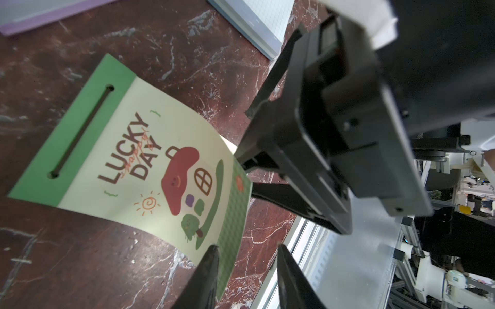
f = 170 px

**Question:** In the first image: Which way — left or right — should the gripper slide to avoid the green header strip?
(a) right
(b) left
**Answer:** (a)

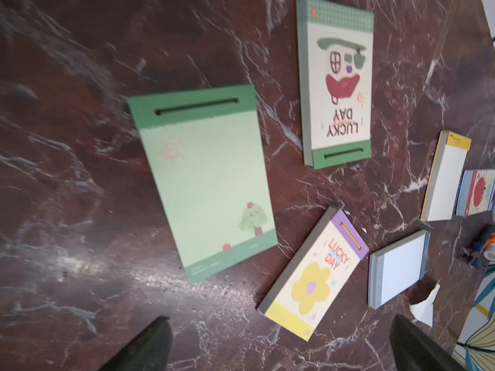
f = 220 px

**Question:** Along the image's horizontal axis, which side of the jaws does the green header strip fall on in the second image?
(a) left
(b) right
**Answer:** (a)

